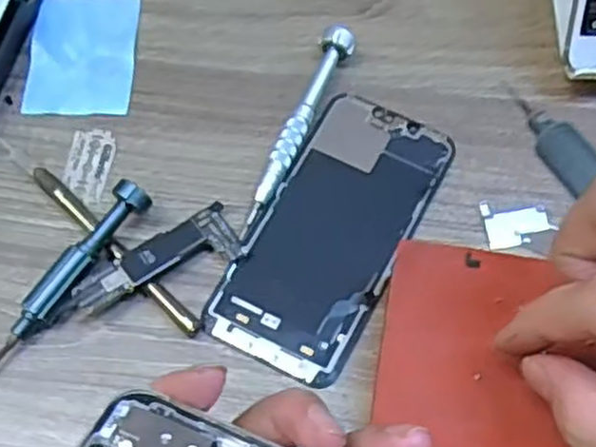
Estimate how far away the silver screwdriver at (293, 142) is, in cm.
36.8
